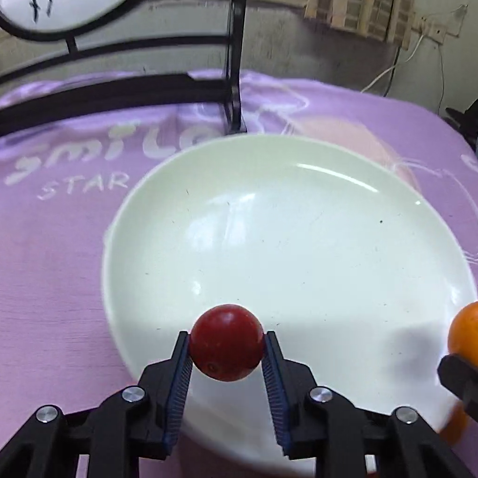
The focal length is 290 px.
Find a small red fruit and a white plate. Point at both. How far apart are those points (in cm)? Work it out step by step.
Small red fruit: at (226, 348), depth ≈ 11.2 cm
White plate: at (323, 224), depth ≈ 21.4 cm
Offset across the image ≈ 10.2 cm
Depth offset = 21.4 - 11.2 = 10.2 cm
Distance = √(offset across the image² + depth offset²) = √(10.2² + 10.2²) = 14.4 cm
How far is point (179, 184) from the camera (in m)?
0.203
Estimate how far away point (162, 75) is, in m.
0.253
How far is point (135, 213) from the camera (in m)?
0.176
